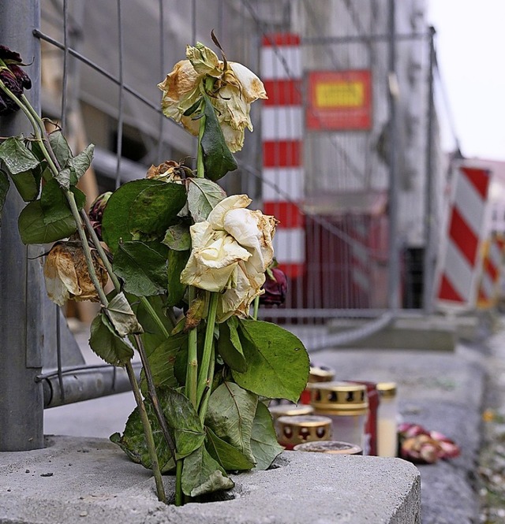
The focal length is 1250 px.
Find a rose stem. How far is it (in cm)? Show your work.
Location: (95, 280)
Edges: (0, 82), (164, 501)
Span in the image = √((164 - 0)² + (501 - 82)²) = 450 px
True span ≈ 45.7 cm
Depth = focal length × true span / span in the image = 1250 × 45.7 / 450 = 126.9 cm
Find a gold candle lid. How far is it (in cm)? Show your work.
Location: (303, 429)
Edges: (276, 429), (331, 427)
Span in the image = √((331 - 276)² + (429 - 427)²) = 55 px
True span ≈ 6.7 cm
Depth = focal length × true span / span in the image = 1250 × 6.7 / 55 = 152.3 cm
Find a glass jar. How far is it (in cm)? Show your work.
Location: (387, 420)
Edges: (387, 382), (387, 456)
Span in the image = 456 - 382 = 74 px
True span ≈ 11.1 cm
Depth = focal length × true span / span in the image = 1250 × 11.1 / 74 = 187.5 cm
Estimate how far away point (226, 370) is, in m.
1.304
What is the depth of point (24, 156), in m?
1.276
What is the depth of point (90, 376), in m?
1.499
